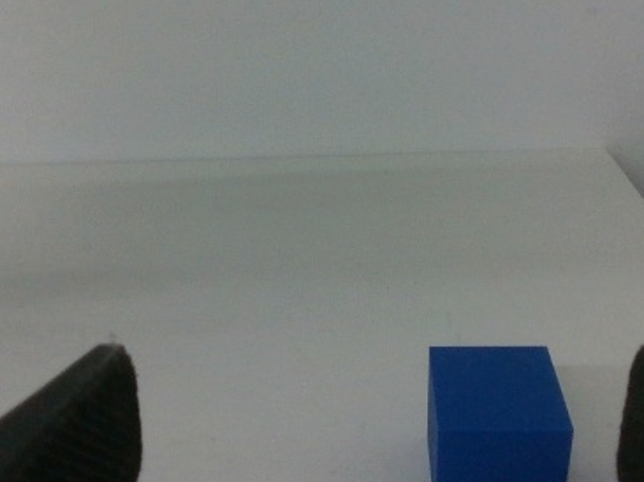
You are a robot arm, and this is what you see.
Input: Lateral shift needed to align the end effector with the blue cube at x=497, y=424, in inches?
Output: 2.1 inches right.
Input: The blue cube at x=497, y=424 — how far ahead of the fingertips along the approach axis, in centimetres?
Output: 14.9 centimetres.
